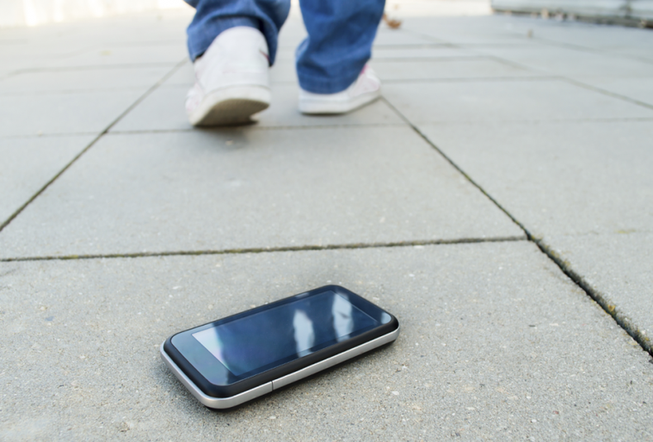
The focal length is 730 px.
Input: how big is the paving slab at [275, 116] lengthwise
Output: 36.4 cm
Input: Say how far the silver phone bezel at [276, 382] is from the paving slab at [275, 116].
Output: 56.1 cm
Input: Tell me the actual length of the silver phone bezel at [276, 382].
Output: 12.3 cm
